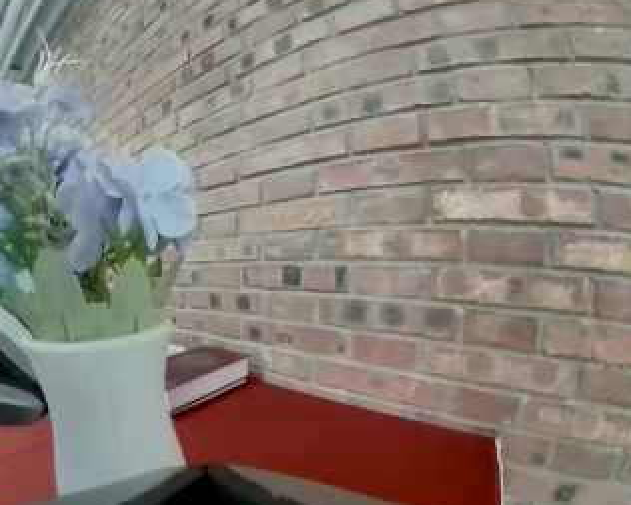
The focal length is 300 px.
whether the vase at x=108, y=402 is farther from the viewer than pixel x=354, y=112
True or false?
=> false
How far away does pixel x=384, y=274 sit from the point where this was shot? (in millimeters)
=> 513 millimeters
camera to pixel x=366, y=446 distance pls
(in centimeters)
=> 40 centimeters
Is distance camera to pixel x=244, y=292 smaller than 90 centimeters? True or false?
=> true
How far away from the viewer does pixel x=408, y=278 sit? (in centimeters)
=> 50 centimeters
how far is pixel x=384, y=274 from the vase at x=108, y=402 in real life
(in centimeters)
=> 46 centimeters
